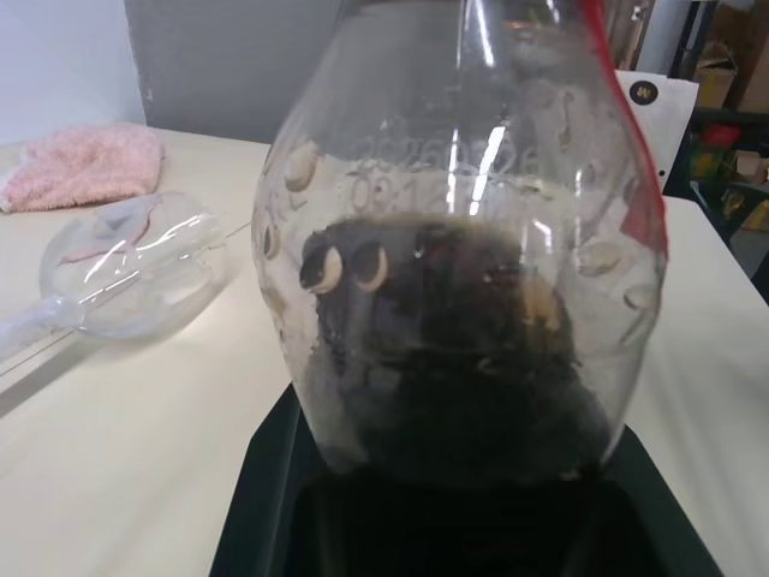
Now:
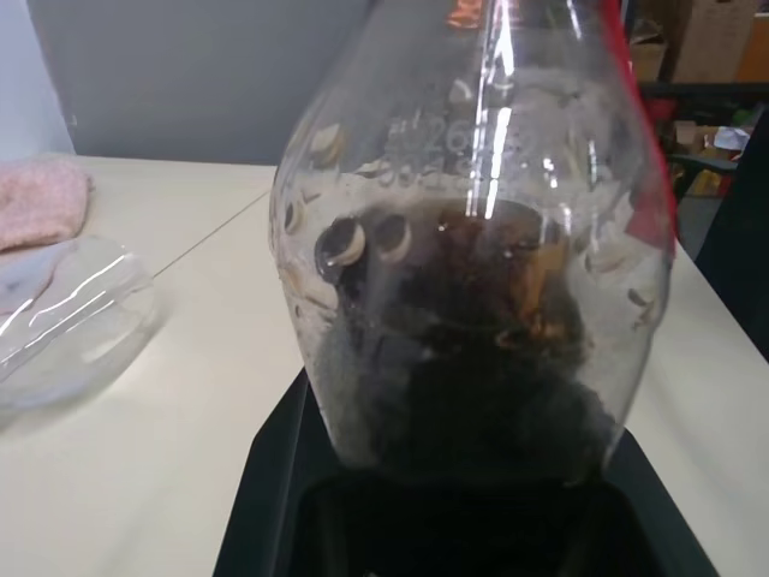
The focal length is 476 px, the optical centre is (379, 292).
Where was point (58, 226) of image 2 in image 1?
[135, 186]
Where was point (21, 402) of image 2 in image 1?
[104, 333]
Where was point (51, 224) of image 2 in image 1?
[129, 184]
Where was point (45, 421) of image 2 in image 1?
[124, 353]
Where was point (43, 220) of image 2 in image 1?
[122, 180]
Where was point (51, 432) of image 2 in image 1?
[129, 363]
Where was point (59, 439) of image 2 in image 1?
[136, 370]
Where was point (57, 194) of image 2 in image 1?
[134, 158]
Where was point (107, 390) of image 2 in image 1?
[179, 333]
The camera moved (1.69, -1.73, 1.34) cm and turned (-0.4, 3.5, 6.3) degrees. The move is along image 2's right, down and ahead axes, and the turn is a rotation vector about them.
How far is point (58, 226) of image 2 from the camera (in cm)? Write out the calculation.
In image 1: (135, 186)
Lens distortion: small
Without the rotation = (135, 186) rotated by (0.4, -3.5, -6.3) degrees = (86, 209)
Parallax in x = 86 - 58 = 28 px
Pixels from centre = 86 - 379 = -293 px
Depth = (focal length * move right - pixels from centre * move ahead) / parallax = (476 * 1.69 - (-293) * 1.34) / 28 = (804.44 - (-392.62)) / 28 = 1197.06 / 28 = 42.8 cm
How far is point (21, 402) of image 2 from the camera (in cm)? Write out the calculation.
In image 1: (104, 333)
Lens distortion: small
Without the rotation = (104, 333) rotated by (0.4, -3.5, -6.3) degrees = (70, 364)
Parallax in x = 70 - 21 = 49 px
Pixels from centre = 70 - 379 = -309 px
Depth = (focal length * move right - pixels from centre * move ahead) / parallax = (476 * 1.69 - (-309) * 1.34) / 49 = (804.44 - (-414.06)) / 49 = 1218.5 / 49 = 24.9 cm
